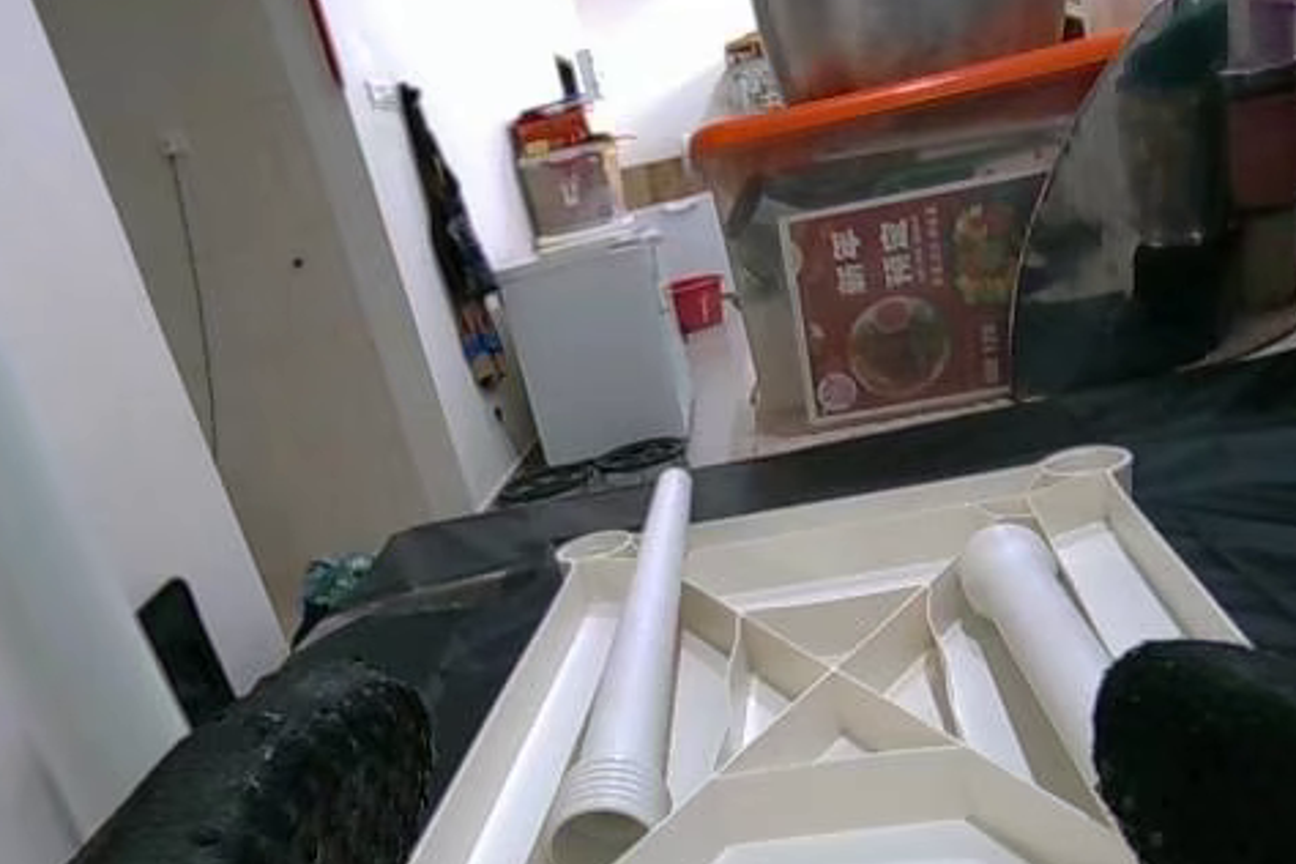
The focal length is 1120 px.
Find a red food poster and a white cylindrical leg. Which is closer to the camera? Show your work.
Red food poster: at (903, 282), depth ≈ 100.3 cm
White cylindrical leg: at (611, 802), depth ≈ 44.3 cm
Comparison: 44.3 < 100.3
Closer to the camera: white cylindrical leg
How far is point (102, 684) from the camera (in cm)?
27.1
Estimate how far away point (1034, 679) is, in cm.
46.0
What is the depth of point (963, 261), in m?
0.99
